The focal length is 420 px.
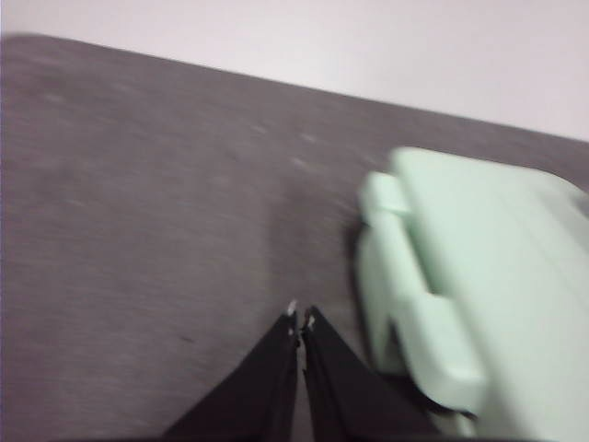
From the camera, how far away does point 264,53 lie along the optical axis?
66.3 centimetres

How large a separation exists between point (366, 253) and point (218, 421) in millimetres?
225

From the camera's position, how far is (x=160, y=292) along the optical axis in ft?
0.94

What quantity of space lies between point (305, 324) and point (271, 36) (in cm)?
61.8

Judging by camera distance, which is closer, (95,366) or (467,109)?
(95,366)

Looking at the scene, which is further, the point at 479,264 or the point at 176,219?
the point at 176,219

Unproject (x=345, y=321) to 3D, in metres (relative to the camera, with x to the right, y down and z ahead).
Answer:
(0.032, 0.072, 0.299)

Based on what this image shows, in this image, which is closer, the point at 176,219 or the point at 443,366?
the point at 443,366

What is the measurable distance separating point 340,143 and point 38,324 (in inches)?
15.70

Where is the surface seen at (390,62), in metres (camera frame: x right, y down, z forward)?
(0.144, -0.257, 0.676)

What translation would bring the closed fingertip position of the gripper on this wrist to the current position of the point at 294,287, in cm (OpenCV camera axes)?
(-0.6, 2.1, 19.3)

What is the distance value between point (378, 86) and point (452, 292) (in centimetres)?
54.8

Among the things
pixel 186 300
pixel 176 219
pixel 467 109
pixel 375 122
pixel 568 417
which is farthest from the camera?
pixel 467 109

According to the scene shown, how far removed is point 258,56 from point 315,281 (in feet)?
1.53

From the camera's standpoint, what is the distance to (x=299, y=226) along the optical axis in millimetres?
379

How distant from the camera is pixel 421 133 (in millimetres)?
635

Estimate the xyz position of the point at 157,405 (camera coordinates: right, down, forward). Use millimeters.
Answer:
(-77, 99, 225)

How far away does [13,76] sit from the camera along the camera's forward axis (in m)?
0.50

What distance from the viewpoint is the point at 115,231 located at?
32.5 cm

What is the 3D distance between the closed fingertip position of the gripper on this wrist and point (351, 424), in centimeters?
5.6

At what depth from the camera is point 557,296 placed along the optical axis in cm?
22.4

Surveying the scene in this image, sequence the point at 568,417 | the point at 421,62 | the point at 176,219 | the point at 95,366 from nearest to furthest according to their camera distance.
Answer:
the point at 568,417
the point at 95,366
the point at 176,219
the point at 421,62

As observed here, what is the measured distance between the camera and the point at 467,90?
27.95 inches

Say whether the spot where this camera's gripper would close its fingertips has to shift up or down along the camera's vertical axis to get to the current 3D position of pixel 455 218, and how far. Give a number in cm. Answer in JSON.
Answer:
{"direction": "up", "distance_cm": 3.1}

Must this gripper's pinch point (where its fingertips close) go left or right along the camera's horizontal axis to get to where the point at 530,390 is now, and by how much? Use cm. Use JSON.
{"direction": "right", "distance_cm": 9.3}

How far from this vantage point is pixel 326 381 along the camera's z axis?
0.267ft
